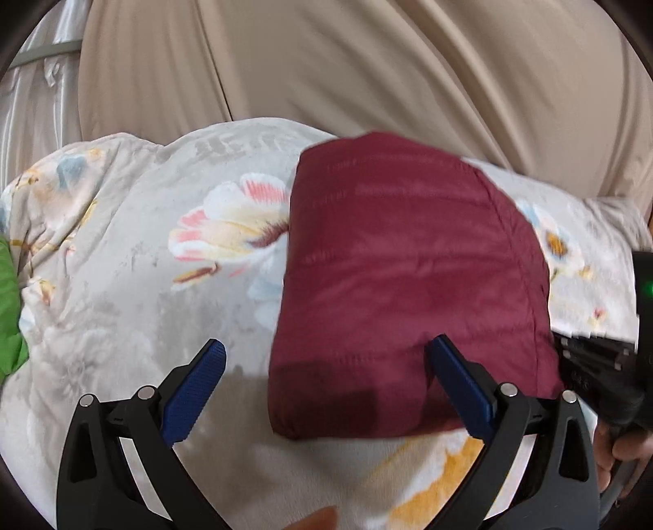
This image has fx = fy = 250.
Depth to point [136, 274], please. That's 23.8 centimeters.
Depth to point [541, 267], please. That's 14.3 centimeters.
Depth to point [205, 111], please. That's 39.3 centimeters.
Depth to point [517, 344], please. That's 10.3 centimeters.
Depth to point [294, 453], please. That's 12.1 centimeters.
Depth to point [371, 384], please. That's 10.1 centimeters.
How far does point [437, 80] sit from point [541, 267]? Best guess: 35.0 centimeters.
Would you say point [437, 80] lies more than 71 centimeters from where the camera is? No.
